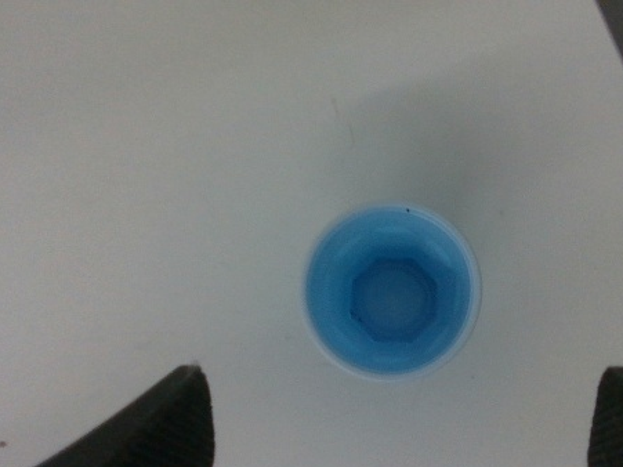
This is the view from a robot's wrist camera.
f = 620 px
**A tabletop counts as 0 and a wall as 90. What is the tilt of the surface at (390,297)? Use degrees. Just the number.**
4

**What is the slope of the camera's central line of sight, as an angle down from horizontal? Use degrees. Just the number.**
76

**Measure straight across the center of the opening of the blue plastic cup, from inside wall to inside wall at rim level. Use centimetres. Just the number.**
6

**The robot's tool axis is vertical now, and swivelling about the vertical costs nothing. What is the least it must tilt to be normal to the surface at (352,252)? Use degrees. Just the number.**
84

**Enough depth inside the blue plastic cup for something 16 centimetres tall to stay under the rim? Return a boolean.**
False

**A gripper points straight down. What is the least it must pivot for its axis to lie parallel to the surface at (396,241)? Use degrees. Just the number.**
6

